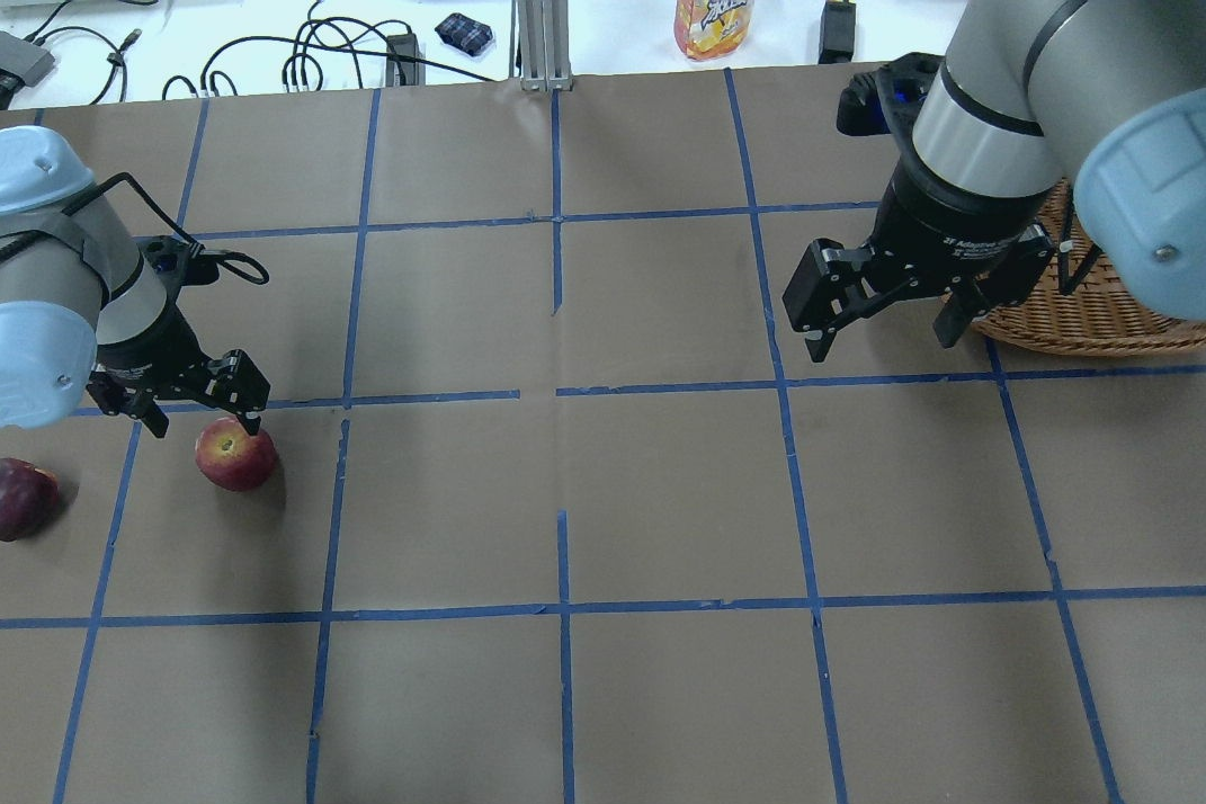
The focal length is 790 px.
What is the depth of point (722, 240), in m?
0.951
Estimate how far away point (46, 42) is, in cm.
128.8
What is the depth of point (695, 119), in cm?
103.7
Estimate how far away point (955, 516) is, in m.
0.802
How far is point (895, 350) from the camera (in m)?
0.881
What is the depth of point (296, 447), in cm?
87.5
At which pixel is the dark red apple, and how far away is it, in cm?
(10, 499), 79.7 cm
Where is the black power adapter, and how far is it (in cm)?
(836, 27), 115.8 cm
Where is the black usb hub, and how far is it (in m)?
(0, 52), 1.235 m
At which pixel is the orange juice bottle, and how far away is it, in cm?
(702, 27), 114.8 cm
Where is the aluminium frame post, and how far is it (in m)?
(542, 25), 0.975 m
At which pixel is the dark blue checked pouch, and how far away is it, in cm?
(469, 35), 120.8 cm
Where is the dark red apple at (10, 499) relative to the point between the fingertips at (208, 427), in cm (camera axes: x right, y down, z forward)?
-21.6, 7.4, 3.6
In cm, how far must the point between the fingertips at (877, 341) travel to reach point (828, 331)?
6.1
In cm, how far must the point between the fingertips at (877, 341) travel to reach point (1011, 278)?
9.1
